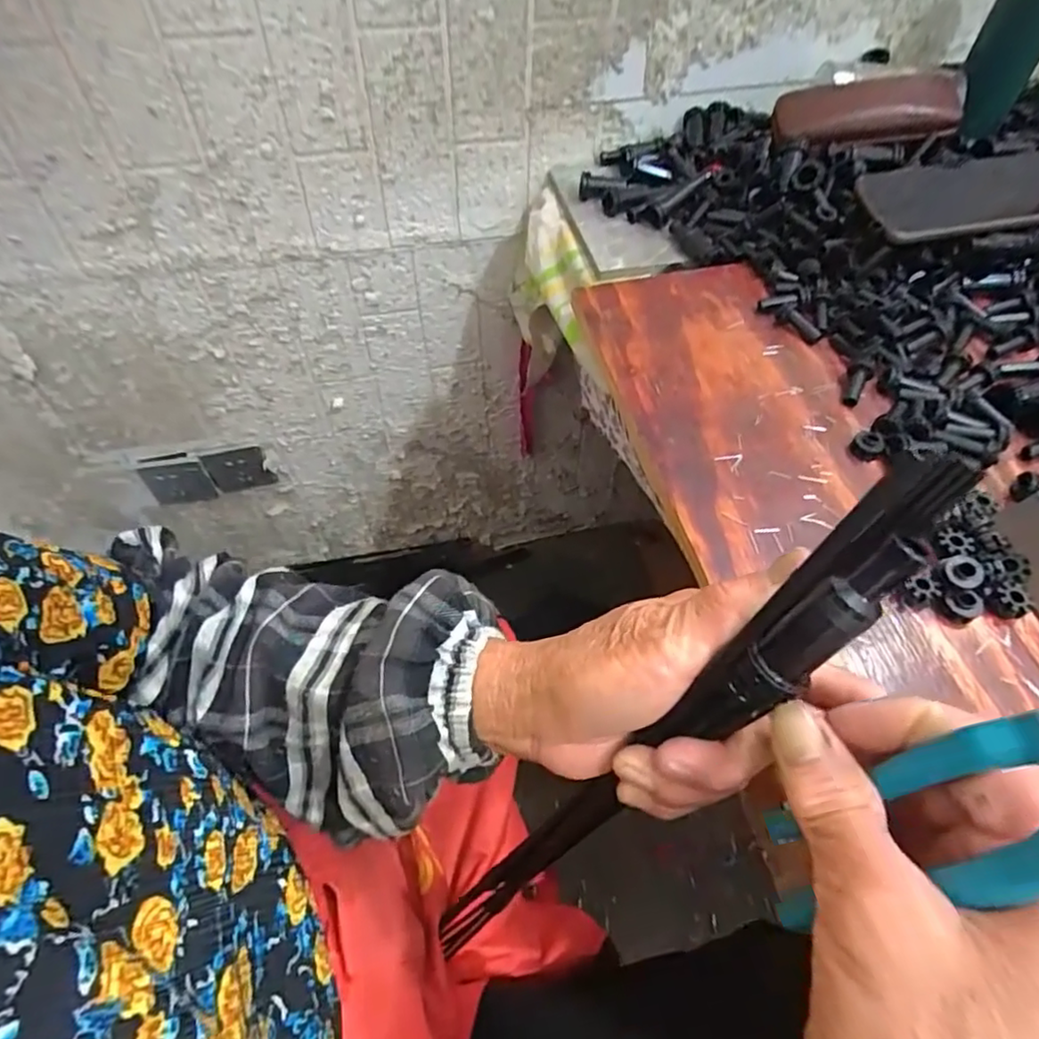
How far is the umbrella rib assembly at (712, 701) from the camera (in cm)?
27.1
